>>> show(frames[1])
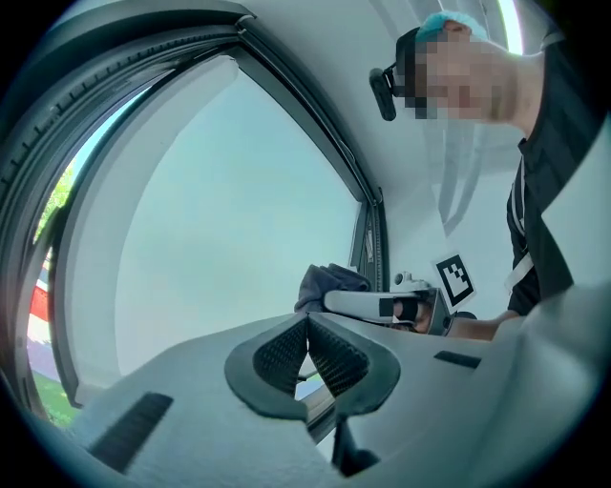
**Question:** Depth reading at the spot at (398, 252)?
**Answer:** That's 58.5 centimetres.

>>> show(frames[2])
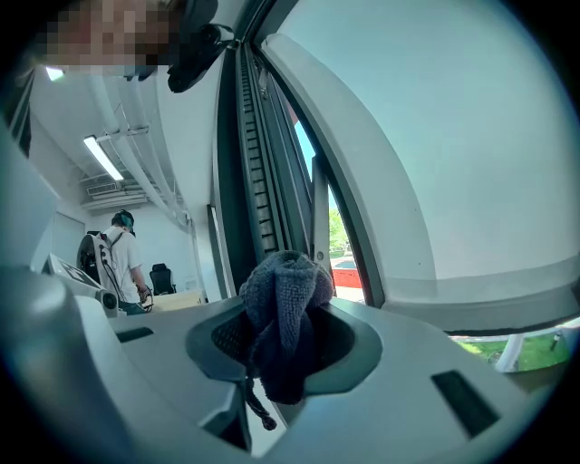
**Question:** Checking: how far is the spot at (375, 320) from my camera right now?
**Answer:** Approximately 6.0 centimetres.

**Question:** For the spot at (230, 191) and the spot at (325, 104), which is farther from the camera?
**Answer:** The spot at (325, 104) lies farther out.

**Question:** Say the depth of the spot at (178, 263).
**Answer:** Its depth is about 241.8 centimetres.

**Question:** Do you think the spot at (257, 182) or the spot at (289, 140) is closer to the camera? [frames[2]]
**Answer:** The spot at (257, 182) sits closer.

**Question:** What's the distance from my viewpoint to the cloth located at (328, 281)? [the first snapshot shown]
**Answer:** Approximately 16.1 centimetres.

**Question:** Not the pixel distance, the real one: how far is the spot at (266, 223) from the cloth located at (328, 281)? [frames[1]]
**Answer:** About 21.5 centimetres, straight-line.

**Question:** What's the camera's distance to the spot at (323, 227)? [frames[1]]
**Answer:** It's about 48.7 centimetres away.

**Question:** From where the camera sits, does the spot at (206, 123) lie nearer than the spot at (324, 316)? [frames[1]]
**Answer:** No

